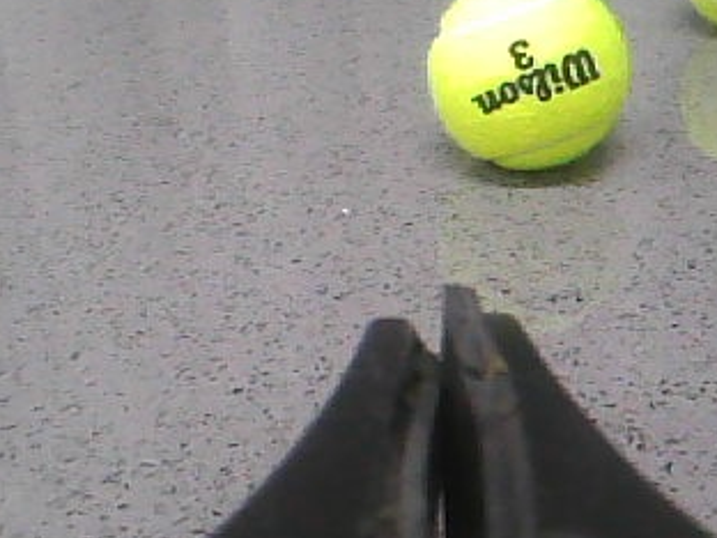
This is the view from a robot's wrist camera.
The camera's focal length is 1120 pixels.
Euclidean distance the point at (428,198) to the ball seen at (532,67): 5.9 centimetres
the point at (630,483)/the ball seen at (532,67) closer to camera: the point at (630,483)
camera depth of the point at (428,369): 11.4 centimetres
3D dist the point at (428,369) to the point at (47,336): 23.7 centimetres
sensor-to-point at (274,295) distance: 33.9 centimetres
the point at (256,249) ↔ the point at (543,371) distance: 26.6 centimetres
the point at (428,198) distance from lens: 38.9 centimetres
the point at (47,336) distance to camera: 33.2 centimetres
